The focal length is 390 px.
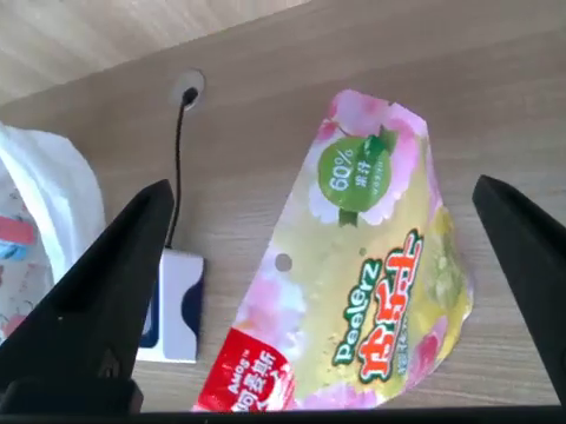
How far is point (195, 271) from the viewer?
363 millimetres

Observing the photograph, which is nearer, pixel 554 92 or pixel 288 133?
pixel 554 92

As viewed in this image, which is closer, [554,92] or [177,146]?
[554,92]

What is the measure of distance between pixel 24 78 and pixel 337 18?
1.657ft

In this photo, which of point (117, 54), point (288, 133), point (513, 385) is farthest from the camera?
point (117, 54)

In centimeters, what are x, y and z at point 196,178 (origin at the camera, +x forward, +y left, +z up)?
(42.9, 9.7, 3.7)

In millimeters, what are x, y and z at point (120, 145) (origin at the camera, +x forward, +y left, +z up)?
(511, 216, 88)

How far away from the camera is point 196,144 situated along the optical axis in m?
0.44

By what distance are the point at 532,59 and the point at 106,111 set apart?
0.51 meters

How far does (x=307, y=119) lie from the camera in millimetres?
370

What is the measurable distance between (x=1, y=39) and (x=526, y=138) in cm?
61.8

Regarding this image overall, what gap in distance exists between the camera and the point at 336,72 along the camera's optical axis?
0.36 metres

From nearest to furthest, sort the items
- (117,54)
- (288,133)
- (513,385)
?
(513,385)
(288,133)
(117,54)

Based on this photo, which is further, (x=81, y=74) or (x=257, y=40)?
(x=81, y=74)

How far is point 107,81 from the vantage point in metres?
0.56

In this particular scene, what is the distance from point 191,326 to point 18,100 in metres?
0.57

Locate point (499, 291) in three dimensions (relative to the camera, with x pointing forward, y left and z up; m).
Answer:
(0.265, -0.151, -0.056)

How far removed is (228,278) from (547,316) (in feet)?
1.04

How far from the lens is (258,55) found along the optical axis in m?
0.42

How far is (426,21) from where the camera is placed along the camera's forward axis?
329 mm

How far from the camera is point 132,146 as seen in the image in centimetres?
49.9

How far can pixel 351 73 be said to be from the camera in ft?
1.17

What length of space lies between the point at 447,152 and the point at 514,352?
0.495 ft
